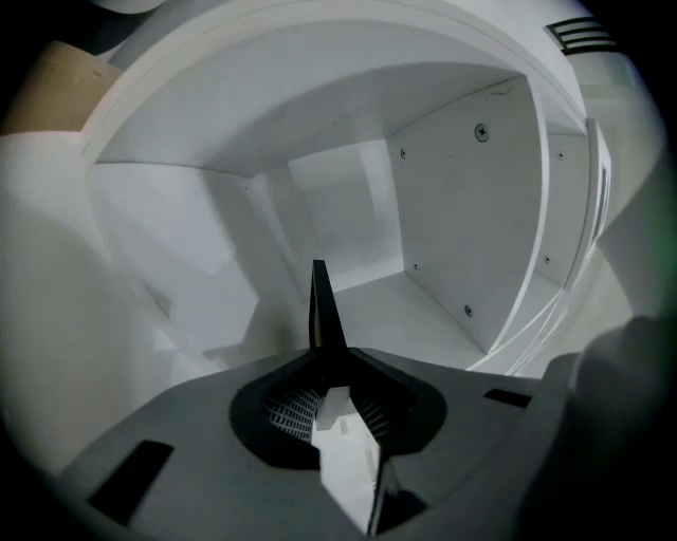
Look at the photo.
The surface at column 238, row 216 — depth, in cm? Roughly 15.7 cm from the viewpoint.
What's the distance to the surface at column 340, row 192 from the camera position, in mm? I'd estimate 243 mm.
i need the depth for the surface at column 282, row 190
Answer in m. The depth is 0.222 m.
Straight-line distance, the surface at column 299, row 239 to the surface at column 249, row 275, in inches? roughly 5.0 in
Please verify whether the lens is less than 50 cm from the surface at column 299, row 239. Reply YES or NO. YES
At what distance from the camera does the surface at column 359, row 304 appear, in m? The depth is 0.269 m.
